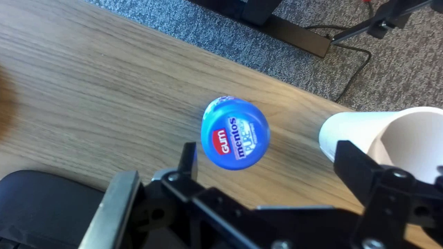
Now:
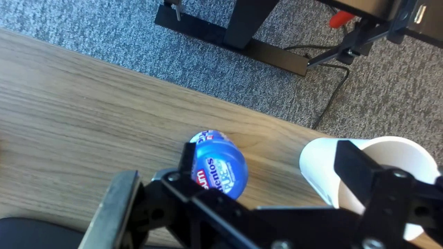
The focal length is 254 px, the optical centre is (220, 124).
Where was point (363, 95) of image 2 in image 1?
[383, 81]
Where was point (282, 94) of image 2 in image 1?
[298, 75]
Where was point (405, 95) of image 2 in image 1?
[427, 84]
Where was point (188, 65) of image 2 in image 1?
[203, 40]
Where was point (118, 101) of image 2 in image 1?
[136, 60]
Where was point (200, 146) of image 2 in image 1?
[222, 106]
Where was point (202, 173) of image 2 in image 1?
[223, 132]
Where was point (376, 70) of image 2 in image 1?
[400, 56]
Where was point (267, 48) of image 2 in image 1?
[287, 26]
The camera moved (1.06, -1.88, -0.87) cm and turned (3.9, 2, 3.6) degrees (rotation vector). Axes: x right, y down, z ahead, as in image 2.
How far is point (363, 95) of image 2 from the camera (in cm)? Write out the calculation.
Match in image 1: (383, 81)
Lens distortion: small
Without the rotation = (383, 81) rotated by (-3.9, -2, -3.6) degrees = (367, 90)
Shift in y = 90 - 95 = -5 px, too small to triangulate
Estimated depth ≈ 106.2 cm
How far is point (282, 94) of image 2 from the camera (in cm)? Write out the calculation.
Match in image 1: (298, 75)
Lens distortion: small
Without the rotation = (298, 75) rotated by (-3.9, -2, -3.6) degrees = (285, 89)
Shift in y = 89 - 94 = -5 px, too small to triangulate
Estimated depth ≈ 104.1 cm
